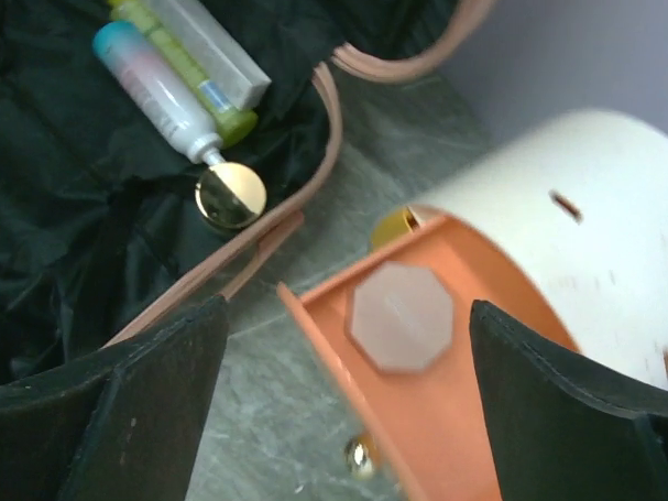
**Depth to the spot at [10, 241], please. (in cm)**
Depth: 41.5 cm.

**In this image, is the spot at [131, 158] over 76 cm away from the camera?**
No

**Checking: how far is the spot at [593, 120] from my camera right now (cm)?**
Roughly 33.2 cm.

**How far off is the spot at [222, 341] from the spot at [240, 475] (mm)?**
Best guess: 339 mm.

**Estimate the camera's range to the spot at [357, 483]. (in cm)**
Maybe 45.8 cm.

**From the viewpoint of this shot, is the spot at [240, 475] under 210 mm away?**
No

